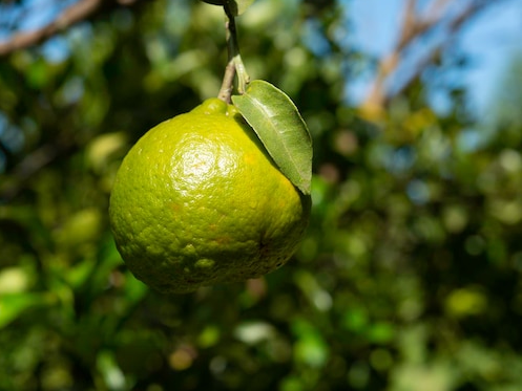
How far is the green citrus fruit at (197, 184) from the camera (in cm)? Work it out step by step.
Edges: (148, 131), (267, 274)
Actual span ≈ 6.1 cm
Apparent span = √((267 - 148)² + (274 - 131)²) = 186 px
Focal length ≈ 1080 px
Distance from the camera = focal length · actual span / apparent span = 1080 · 6.1 / 186 = 35.4 cm
